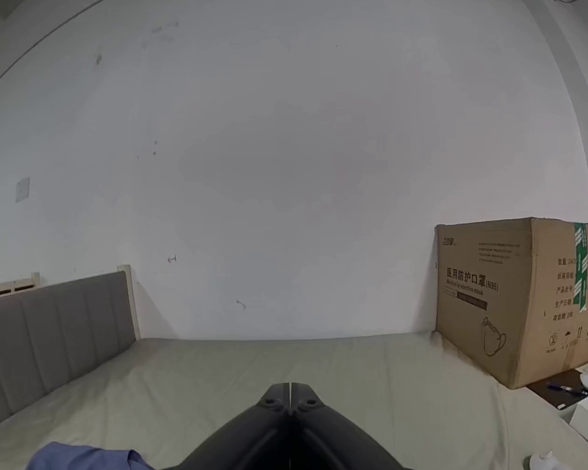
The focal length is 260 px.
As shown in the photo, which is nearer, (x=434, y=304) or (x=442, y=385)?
(x=442, y=385)

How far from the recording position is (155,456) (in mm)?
369

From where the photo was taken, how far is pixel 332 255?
114.3 centimetres

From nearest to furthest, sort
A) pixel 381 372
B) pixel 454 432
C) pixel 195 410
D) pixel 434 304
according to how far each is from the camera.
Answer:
pixel 454 432, pixel 195 410, pixel 381 372, pixel 434 304

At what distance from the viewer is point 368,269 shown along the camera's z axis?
3.715 ft

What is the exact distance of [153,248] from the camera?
118.5cm

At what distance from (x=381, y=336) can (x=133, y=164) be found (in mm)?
1488

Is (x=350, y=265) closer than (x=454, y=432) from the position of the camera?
No

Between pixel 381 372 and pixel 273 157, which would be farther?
pixel 273 157

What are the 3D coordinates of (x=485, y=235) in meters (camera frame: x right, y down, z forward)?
(0.638, -0.019, 0.737)

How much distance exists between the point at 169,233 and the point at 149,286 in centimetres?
29.1

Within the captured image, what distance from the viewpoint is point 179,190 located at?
1.188 meters

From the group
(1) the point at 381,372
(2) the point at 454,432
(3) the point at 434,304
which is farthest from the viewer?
(3) the point at 434,304

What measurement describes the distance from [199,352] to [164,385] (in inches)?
11.48

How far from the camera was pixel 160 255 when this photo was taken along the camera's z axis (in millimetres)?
1183

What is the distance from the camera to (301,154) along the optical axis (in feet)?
3.813

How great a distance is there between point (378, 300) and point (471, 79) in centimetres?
134.7

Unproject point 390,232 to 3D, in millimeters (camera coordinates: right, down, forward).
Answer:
(428, -19, 1133)

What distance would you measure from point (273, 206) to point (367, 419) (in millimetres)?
902

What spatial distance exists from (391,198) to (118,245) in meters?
1.364

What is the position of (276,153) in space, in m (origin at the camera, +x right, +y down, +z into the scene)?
(-0.077, -0.372, 1.169)

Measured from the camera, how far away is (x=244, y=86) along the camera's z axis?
46.73 inches

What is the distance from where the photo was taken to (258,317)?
1149 mm
